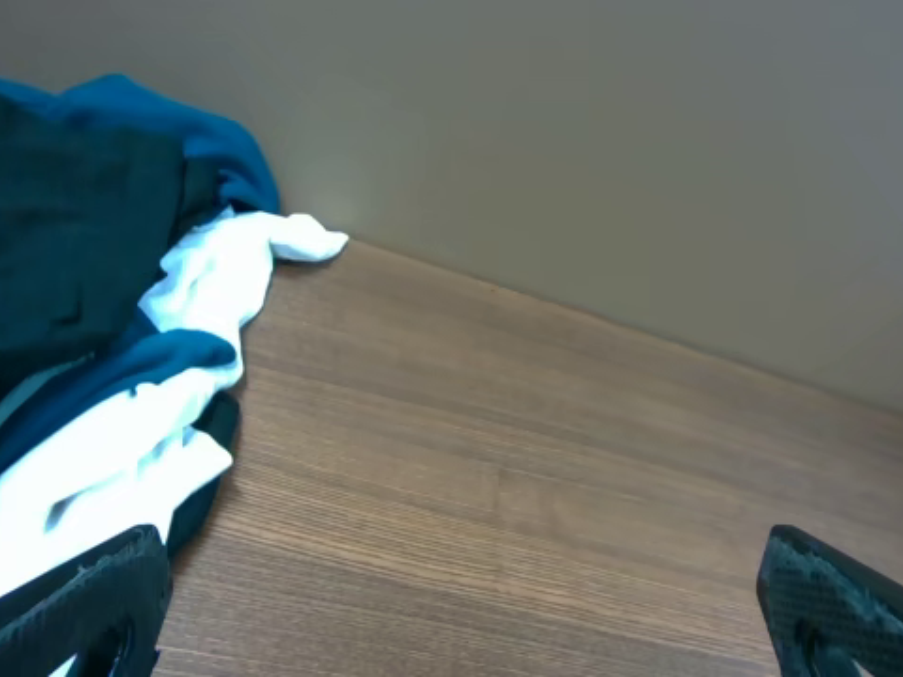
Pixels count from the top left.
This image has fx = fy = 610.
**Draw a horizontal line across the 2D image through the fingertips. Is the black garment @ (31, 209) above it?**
yes

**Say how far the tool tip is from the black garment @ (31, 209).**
37.0 cm

